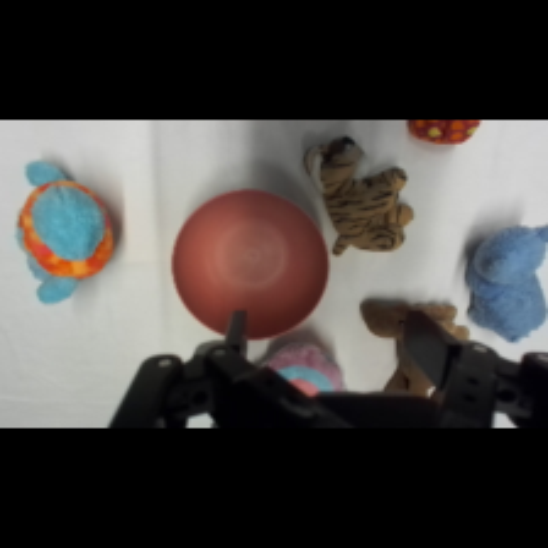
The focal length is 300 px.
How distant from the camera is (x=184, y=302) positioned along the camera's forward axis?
347 mm

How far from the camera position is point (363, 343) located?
0.441 m

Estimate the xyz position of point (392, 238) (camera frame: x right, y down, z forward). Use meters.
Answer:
(0.121, -0.040, 0.303)

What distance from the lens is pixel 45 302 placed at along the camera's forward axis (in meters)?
0.336

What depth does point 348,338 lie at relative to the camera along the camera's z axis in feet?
1.436

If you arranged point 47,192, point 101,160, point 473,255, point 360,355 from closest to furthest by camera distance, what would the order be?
point 47,192 → point 101,160 → point 473,255 → point 360,355

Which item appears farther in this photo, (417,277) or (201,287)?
(417,277)

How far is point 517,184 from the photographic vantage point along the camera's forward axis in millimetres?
365

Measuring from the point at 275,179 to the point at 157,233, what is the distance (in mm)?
165

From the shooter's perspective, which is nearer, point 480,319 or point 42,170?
point 42,170

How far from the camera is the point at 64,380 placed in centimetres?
45.7

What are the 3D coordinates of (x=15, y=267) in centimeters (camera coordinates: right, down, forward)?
(-34.7, -1.3, 39.6)

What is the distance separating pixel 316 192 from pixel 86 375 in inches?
17.17

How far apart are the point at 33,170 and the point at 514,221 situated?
578mm

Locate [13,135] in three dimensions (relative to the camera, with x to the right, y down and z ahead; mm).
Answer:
(-304, -165, 343)

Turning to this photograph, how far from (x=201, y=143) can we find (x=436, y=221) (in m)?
0.308

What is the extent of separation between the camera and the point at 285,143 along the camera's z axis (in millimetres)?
348

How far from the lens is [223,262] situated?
0.388 m

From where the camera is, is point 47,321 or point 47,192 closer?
point 47,192

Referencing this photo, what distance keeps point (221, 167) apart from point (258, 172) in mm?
44

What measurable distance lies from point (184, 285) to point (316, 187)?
191 millimetres

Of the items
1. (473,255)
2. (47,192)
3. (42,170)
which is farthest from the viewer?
(473,255)

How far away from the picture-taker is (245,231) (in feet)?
1.234
